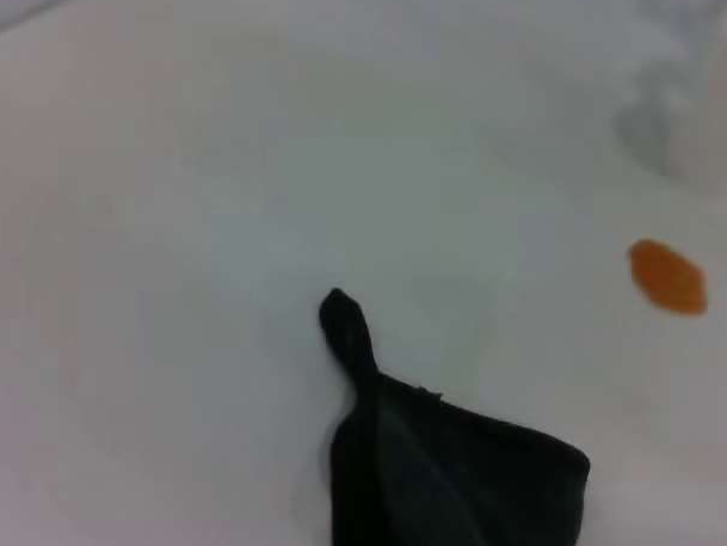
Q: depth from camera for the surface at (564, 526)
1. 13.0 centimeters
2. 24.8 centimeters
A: 2
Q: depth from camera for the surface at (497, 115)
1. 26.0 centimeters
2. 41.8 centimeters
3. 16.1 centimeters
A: 2
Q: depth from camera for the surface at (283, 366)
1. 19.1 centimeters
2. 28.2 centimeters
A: 2
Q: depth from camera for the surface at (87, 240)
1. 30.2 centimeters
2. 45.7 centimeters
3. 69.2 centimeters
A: 1
